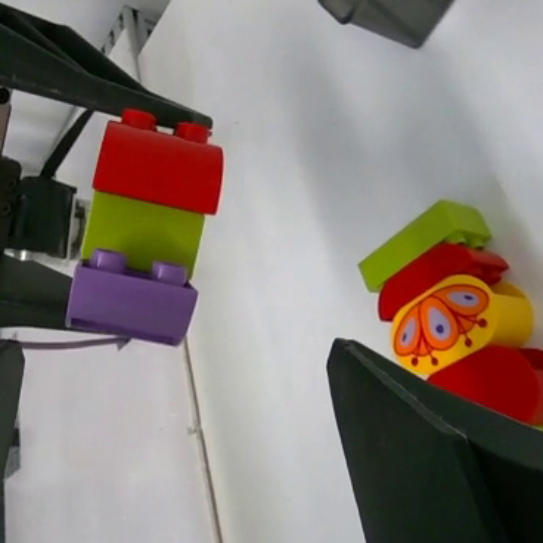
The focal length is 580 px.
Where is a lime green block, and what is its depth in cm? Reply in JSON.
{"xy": [449, 222], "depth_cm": 29.1}
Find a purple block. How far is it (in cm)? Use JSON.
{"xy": [114, 300], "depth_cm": 14.8}
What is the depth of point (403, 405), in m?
0.10
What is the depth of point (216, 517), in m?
0.47
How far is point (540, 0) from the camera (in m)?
0.29
